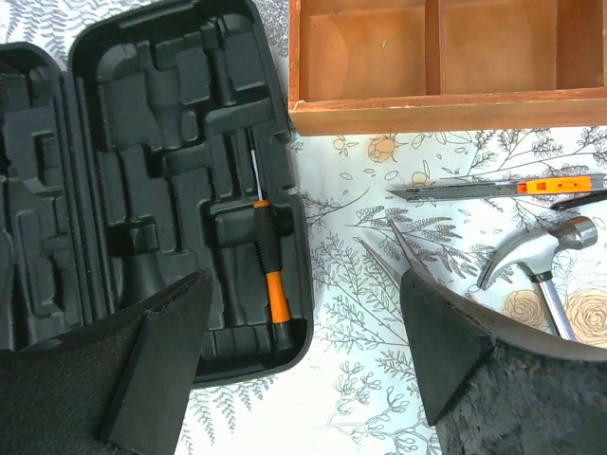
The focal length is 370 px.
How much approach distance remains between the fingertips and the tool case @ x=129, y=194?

Something like 10.2 centimeters.

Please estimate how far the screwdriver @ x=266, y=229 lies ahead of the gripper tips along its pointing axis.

About 7.2 centimeters along the axis.

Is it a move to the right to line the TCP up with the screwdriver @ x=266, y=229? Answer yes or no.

no

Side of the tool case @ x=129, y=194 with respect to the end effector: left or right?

Left.

